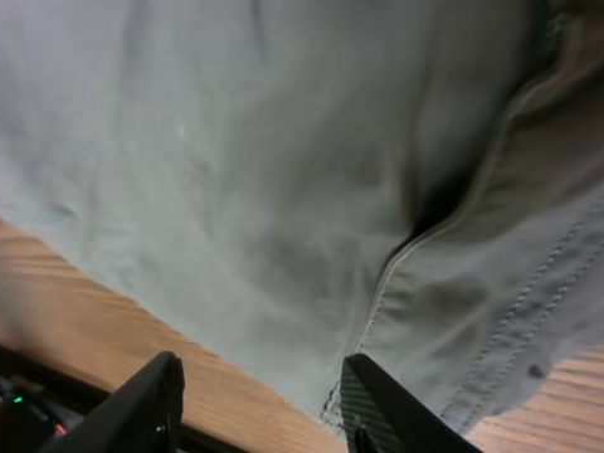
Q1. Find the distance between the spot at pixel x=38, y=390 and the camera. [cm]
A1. 37.4 centimeters.

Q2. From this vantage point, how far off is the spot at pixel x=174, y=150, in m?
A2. 0.159 meters.

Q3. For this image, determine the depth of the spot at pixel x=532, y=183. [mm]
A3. 116 millimeters.

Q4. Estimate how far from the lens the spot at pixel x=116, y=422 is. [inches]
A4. 2.3 inches.

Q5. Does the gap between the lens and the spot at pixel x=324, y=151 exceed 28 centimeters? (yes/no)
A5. No.

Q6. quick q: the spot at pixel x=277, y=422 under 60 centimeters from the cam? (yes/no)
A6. Yes.

